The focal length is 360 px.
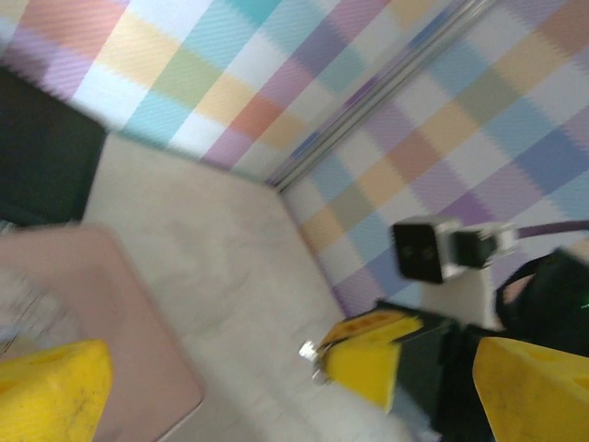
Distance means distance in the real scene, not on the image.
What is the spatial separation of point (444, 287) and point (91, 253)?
0.884ft

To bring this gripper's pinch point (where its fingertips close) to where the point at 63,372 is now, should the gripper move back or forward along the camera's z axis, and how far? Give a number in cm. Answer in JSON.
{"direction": "back", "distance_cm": 1.9}

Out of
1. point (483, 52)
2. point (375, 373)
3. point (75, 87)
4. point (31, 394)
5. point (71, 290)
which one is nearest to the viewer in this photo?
point (31, 394)

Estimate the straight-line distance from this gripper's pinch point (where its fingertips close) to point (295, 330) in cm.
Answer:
51.6

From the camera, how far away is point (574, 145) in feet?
2.019

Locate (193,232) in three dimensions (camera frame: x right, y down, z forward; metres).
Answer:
(-0.146, 0.016, 0.551)

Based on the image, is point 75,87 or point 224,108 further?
point 224,108

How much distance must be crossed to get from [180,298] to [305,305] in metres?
0.271

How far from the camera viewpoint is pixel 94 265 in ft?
0.938

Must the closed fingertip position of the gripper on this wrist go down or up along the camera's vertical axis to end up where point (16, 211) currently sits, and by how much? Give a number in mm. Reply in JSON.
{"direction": "up", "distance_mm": 44}

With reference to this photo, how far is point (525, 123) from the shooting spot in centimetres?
66.1

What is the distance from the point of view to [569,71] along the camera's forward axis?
63.2 centimetres

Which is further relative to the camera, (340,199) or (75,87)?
(340,199)

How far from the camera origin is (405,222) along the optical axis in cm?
24.6

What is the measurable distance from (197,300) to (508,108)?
0.658 metres

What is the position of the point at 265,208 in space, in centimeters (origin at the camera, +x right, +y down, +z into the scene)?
(-5.2, -3.0, 79.0)

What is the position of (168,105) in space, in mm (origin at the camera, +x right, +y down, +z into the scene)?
(-201, -195, 602)

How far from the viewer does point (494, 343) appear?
0.283 ft

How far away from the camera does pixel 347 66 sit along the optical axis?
725 mm

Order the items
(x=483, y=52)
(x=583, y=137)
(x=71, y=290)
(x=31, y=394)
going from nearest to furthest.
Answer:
(x=31, y=394) → (x=71, y=290) → (x=583, y=137) → (x=483, y=52)

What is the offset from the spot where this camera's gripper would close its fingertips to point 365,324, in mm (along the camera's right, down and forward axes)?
(45, 27, 125)

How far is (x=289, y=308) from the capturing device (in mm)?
613

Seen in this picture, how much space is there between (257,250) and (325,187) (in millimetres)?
304

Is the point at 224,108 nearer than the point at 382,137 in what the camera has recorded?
Yes

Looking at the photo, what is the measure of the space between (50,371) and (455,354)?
0.203m

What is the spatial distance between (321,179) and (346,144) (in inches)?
4.03

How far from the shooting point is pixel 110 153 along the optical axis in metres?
0.525
